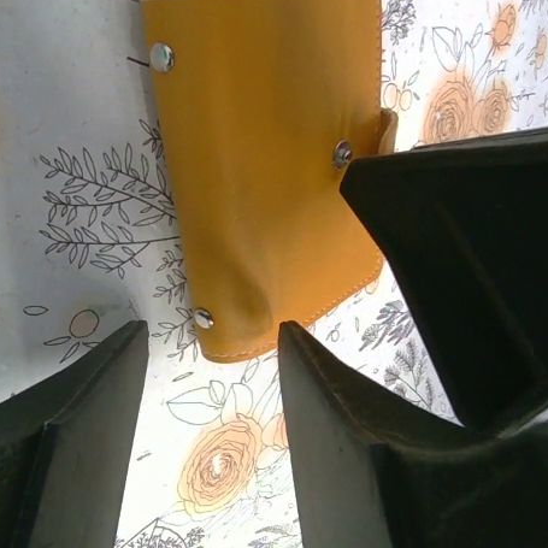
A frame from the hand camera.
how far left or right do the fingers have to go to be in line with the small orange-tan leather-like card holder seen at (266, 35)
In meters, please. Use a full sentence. The lateral shift required before the jaws line up with the small orange-tan leather-like card holder seen at (266, 35) is 0.014 meters to the right.
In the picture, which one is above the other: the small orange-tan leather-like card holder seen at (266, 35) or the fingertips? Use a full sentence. In the picture, the small orange-tan leather-like card holder seen at (266, 35) is above the fingertips.
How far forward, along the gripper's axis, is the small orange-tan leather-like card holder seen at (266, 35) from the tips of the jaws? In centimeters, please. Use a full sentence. The approach depth from the fingertips to the small orange-tan leather-like card holder seen at (266, 35) is about 4.1 centimeters.
